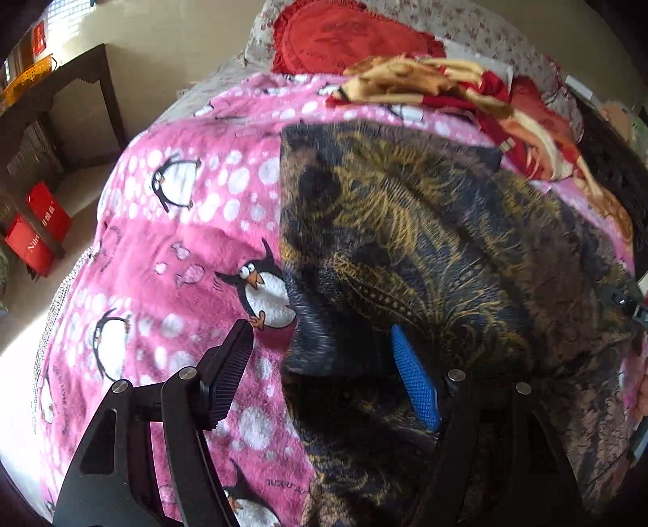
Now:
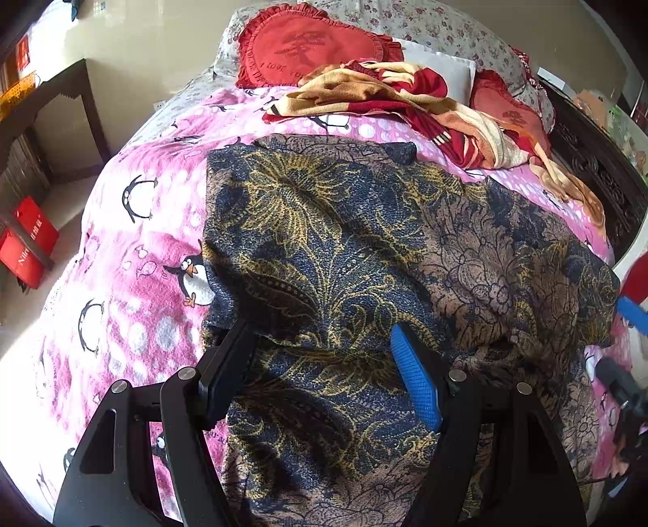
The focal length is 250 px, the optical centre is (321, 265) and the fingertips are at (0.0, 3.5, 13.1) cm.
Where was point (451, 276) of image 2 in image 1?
[540, 293]
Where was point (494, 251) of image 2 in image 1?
[568, 267]
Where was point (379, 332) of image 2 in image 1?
[487, 356]
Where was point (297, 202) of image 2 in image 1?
[409, 198]
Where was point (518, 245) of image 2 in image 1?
[584, 262]
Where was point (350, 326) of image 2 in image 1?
[460, 351]
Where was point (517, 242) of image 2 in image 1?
[583, 259]
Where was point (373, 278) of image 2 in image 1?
[487, 293]
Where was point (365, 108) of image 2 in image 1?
[438, 103]
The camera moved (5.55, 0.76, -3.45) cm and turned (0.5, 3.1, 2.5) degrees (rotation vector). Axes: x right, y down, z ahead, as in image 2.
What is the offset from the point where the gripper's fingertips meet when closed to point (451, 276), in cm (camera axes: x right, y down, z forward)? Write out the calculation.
Match in image 1: (540, 293)
Lens distortion: too large to triangulate
Estimated depth ≈ 16.2 cm
Right of the camera ≈ 9.3 cm
Down from the camera ≈ 0.8 cm
Offset = (right, down, depth) - fingertips = (9.3, 0.8, 16.2) - (0.0, 3.5, 13.1) = (9.3, -2.7, 3.1) cm
Between the fingers? no
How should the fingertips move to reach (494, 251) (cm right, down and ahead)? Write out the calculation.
Match in image 1: (568, 267)
Lens distortion: too large to triangulate
Estimated depth ≈ 17.6 cm
Right of the camera ≈ 14.8 cm
Down from the camera ≈ -1.2 cm
Offset = (right, down, depth) - fingertips = (14.8, -1.2, 17.6) - (0.0, 3.5, 13.1) = (14.8, -4.7, 4.5) cm
Between the fingers? no
